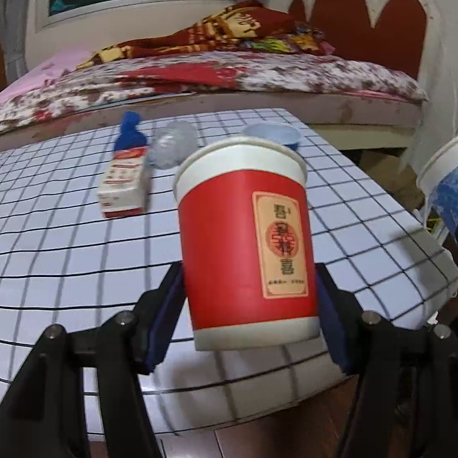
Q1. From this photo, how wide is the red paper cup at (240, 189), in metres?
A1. 0.052 metres

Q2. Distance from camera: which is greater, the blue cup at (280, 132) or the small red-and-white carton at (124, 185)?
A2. the blue cup

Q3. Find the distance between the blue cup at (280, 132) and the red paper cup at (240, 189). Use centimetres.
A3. 28.9 centimetres

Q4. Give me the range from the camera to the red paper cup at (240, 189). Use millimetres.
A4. 95 millimetres

